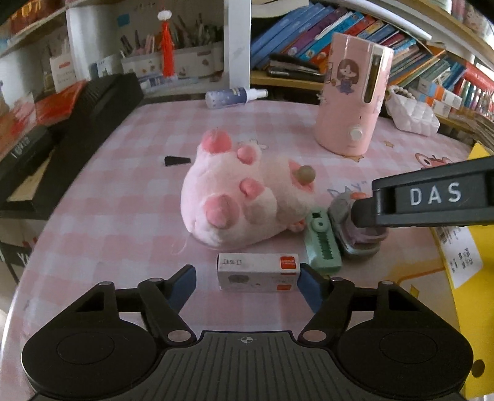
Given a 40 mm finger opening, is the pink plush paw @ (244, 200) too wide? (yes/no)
yes

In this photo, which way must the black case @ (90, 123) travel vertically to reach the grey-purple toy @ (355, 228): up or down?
down

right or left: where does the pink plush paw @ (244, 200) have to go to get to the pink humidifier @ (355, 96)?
right

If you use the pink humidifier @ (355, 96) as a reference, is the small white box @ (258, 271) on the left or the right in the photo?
left

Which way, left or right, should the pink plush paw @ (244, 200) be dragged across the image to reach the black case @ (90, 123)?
left

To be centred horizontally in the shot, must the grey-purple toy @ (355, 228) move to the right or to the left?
left

